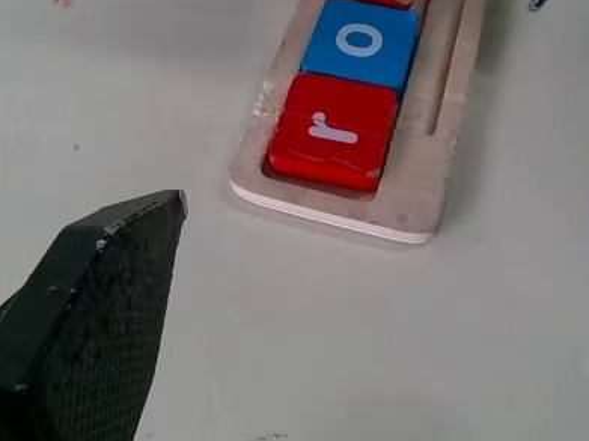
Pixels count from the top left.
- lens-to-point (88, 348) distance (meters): 0.069
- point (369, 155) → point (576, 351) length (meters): 0.071
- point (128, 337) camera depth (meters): 0.080
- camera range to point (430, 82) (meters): 0.175
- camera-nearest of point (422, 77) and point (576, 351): point (576, 351)
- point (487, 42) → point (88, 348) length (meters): 0.163
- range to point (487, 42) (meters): 0.188
